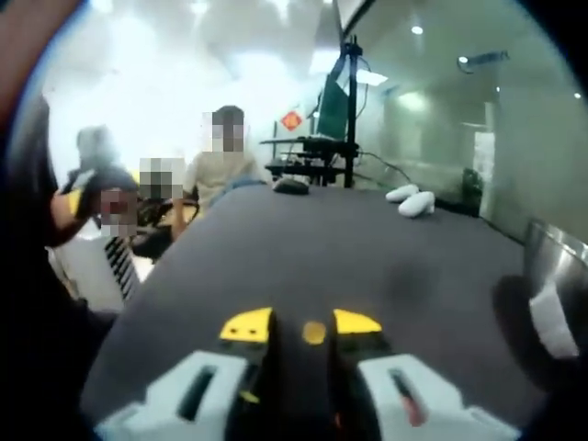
Using depth, how far is the spot at pixel (185, 124) from the monitor stand seen at (351, 110), in cm? -> 342.6 cm
How far away from the viewer does the small round orange QQ candy seen at (315, 333) sit, in cm? -> 11.3 cm
Depth check: which is nearer the camera, the monitor stand seen at (351, 110) or the spot at pixel (409, 323)? -> the spot at pixel (409, 323)
From where this photo was taken, how far away is the dark table seen at (368, 248), in cm? -> 23.1 cm
